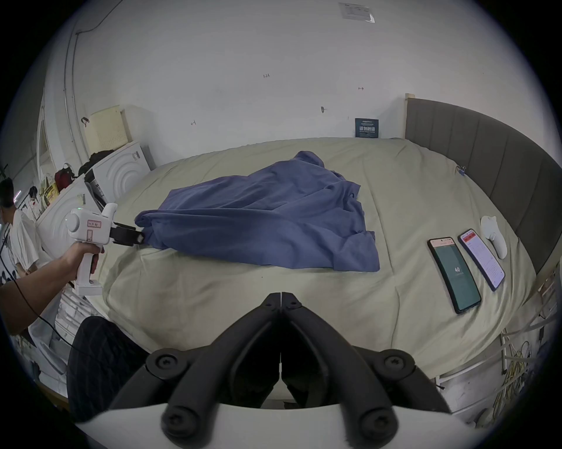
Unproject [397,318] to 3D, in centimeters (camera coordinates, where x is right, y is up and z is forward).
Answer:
(16.3, -13.1, 17.1)

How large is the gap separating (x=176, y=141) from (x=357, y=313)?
1.654m

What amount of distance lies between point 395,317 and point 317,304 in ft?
0.390

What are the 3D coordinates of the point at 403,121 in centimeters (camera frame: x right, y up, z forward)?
(84.9, 71.7, 79.2)

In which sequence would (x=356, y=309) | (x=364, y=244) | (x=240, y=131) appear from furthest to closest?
(x=240, y=131), (x=364, y=244), (x=356, y=309)

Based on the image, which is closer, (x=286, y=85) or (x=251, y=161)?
(x=251, y=161)

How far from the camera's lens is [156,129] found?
1.078 metres

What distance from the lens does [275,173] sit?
0.485 m

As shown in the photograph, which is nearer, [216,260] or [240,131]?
[216,260]

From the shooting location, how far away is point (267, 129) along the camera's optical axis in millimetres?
1052

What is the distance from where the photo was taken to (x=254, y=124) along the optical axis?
1.037 m

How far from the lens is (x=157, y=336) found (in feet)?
0.631

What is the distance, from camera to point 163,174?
90.9 centimetres

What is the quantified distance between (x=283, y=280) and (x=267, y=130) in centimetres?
110.7

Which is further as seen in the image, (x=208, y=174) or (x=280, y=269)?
(x=208, y=174)

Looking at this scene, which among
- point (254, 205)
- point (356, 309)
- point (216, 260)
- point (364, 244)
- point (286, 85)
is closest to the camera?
point (356, 309)

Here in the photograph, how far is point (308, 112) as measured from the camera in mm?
941

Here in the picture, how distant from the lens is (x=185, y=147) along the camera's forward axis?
1190 mm

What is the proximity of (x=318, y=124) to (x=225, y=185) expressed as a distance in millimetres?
855

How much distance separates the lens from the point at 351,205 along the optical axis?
1.066 feet

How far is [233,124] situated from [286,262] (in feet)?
3.832

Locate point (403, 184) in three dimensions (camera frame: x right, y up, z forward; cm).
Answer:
(36.1, 12.0, 39.7)

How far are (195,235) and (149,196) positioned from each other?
0.633m
